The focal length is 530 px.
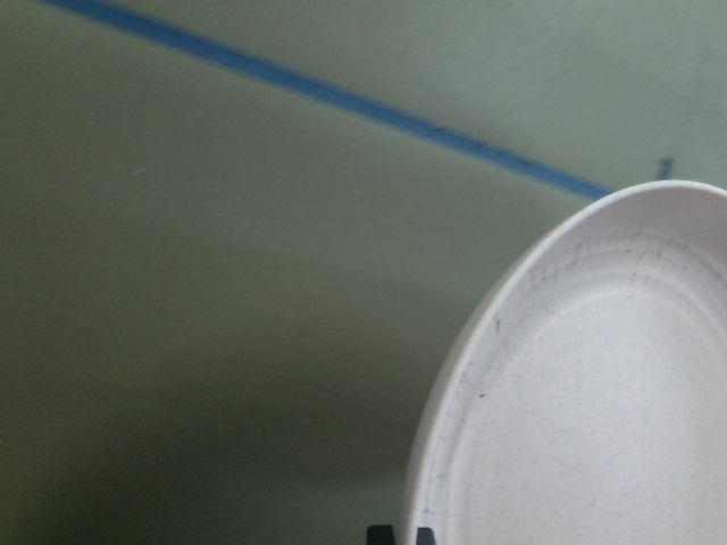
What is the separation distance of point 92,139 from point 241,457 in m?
0.181

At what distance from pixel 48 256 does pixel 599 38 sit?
1.192ft

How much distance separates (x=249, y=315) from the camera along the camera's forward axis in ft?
0.941

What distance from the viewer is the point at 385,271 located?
314 millimetres

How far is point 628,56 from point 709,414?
258mm

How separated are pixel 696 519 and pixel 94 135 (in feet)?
1.060

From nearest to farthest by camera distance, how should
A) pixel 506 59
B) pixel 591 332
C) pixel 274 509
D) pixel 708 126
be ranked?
1. pixel 591 332
2. pixel 274 509
3. pixel 506 59
4. pixel 708 126

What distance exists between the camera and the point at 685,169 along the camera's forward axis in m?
0.392

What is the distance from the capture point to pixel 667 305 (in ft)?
0.740

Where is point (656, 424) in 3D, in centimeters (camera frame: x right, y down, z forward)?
(12.1, 6.2, 21.9)

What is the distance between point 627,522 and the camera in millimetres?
207

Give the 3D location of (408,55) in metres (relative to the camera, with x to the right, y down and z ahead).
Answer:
(0.026, -0.130, 0.312)

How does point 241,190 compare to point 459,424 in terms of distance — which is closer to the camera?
point 459,424

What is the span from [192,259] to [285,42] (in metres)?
0.127

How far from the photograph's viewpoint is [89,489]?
10.31 inches

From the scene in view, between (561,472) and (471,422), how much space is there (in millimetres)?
44

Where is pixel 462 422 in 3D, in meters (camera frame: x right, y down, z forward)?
(0.035, 0.052, 0.185)

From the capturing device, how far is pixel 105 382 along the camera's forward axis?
0.864ft

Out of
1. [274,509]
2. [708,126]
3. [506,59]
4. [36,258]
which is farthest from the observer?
[708,126]

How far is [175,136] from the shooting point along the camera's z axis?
10.63 inches

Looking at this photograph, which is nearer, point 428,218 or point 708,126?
point 428,218

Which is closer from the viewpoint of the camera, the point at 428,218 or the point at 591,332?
the point at 591,332

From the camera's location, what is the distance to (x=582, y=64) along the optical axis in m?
0.355
